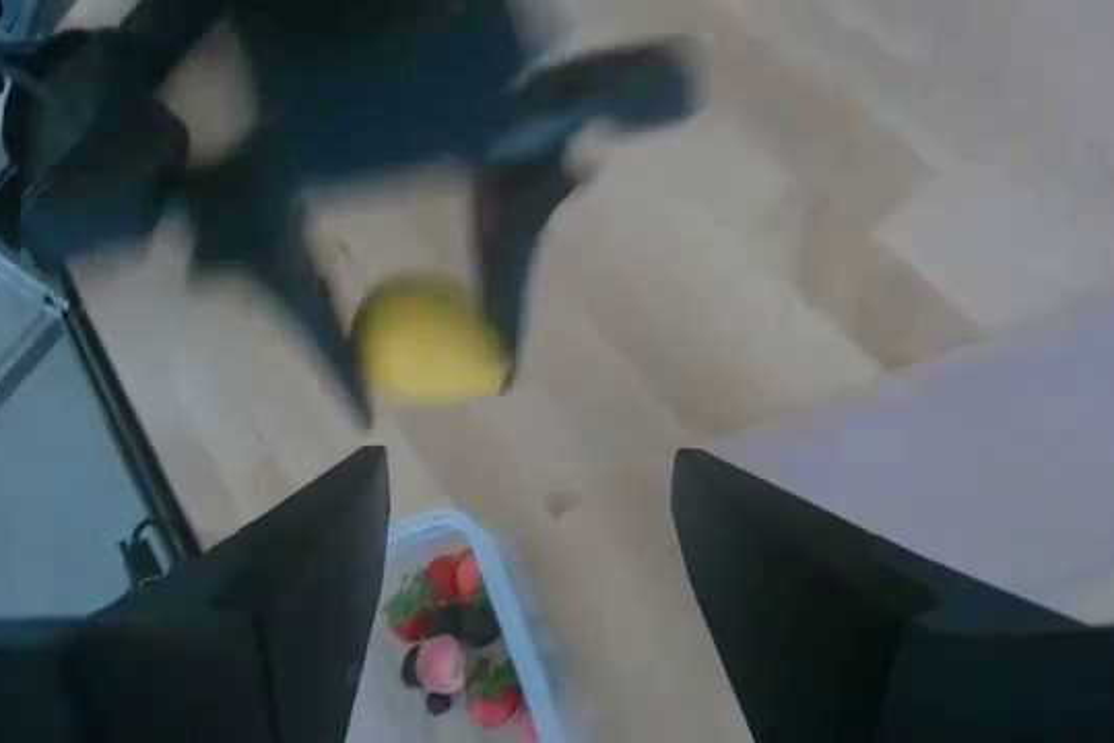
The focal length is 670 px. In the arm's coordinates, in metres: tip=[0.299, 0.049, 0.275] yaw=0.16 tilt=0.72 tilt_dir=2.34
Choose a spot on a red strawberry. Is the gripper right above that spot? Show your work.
Red strawberry: pixel (438, 574)
Where the gripper would land: (739, 506)
Gap right in the picture ≈ -0.173 m
Gap up in the picture ≈ -0.040 m
Picture right, in the arm's axes = (cos(yaw), sin(yaw)) = (cos(0.16), sin(0.16)) = (0.987, 0.159)
Picture up, in the arm's axes = (-sin(yaw), cos(yaw)) = (-0.159, 0.987)
Move = gap right * picture right + gap up * picture up = -0.173 * (0.987, 0.159) + (-0.040) * (-0.159, 0.987) = (-0.164, -0.067) m
New position = tip + move = (0.299, 0.049) + (-0.164, -0.067) = (0.135, -0.018) m
Distance to move = sqrt((-0.164)^2 + (-0.067)^2) = 0.177 m
Lined up (within 0.02 m)? 0.177 >= 0.02, so no
